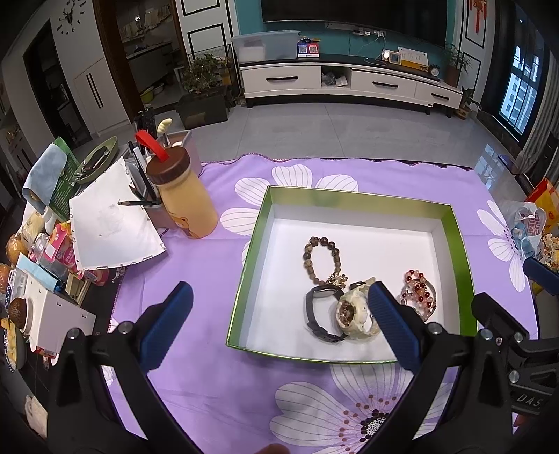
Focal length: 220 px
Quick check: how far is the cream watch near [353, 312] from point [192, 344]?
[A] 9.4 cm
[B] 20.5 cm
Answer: B
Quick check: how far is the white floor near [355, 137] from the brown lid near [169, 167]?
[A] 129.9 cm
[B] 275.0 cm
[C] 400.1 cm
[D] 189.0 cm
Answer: A
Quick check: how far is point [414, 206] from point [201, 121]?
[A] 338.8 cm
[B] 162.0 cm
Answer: B
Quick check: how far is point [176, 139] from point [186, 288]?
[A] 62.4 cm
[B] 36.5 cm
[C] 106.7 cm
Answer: B
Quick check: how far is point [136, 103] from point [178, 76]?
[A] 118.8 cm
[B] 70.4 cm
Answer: A
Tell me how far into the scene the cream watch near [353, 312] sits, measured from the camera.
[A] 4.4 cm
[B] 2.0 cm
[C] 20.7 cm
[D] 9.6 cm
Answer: C
